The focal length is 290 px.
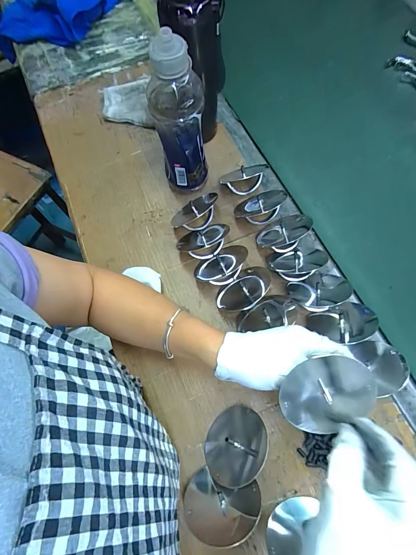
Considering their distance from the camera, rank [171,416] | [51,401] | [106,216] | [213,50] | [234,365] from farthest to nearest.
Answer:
[106,216] > [213,50] > [171,416] > [234,365] > [51,401]

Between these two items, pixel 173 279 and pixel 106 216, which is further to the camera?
pixel 106 216

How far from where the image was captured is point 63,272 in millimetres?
338

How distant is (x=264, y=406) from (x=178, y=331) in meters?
0.163

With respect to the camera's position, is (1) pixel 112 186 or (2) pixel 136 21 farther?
(2) pixel 136 21

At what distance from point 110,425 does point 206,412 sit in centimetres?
19.0

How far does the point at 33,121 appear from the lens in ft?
3.501

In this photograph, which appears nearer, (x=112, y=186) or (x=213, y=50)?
(x=213, y=50)

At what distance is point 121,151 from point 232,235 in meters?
0.264

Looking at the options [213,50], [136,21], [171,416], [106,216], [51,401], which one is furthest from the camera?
[136,21]

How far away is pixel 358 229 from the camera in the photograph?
0.477 m

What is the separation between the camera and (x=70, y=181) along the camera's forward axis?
54.3 cm

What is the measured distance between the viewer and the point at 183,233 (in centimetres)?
47.7

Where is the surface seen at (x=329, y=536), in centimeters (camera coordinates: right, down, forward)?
(8.7, 18.6, 20.4)

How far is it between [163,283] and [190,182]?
0.546 ft

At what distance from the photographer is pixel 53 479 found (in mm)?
169

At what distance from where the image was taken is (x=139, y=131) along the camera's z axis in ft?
1.845

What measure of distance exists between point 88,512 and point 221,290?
0.304 meters

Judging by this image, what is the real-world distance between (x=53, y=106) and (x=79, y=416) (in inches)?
24.51

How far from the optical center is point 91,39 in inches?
26.22

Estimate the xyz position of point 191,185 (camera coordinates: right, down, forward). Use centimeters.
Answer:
(-2.7, -14.8, 47.9)

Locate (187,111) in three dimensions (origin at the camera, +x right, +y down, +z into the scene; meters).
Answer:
(-0.025, -0.195, 0.352)

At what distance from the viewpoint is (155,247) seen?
47.7 centimetres
